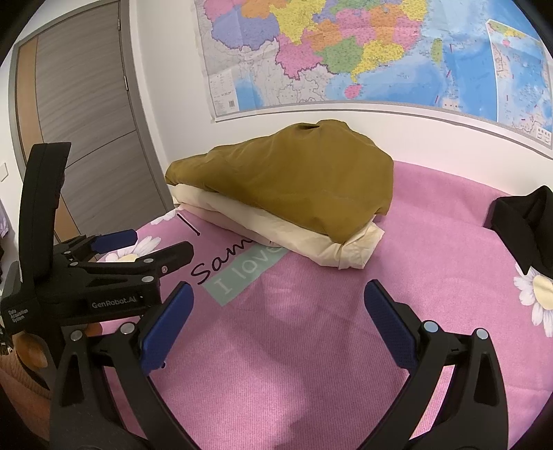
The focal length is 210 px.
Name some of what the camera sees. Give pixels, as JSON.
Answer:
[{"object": "grey door", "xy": [90, 100]}]

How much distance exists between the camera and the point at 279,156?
0.804 ft

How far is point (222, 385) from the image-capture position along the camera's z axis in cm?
13.6

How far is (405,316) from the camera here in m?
0.072

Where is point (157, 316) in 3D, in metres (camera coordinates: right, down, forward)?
(-0.050, 0.038, 0.073)

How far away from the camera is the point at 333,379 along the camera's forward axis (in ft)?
0.420

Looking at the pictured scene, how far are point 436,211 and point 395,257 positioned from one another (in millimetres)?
145

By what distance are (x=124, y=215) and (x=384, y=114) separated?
4.649 feet

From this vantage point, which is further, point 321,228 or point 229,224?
point 229,224

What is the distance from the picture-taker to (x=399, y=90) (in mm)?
264

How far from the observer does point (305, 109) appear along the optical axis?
1.377ft

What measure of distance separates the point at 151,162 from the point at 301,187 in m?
1.339

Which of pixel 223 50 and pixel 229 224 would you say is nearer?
pixel 229 224

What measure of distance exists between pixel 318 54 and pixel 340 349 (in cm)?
46.7

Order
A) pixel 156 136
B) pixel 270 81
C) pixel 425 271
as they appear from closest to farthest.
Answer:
pixel 425 271 → pixel 270 81 → pixel 156 136

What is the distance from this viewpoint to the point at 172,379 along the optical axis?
0.141 meters

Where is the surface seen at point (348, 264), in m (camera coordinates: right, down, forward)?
(0.073, 0.041, 0.209)

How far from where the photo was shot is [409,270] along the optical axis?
0.197 m
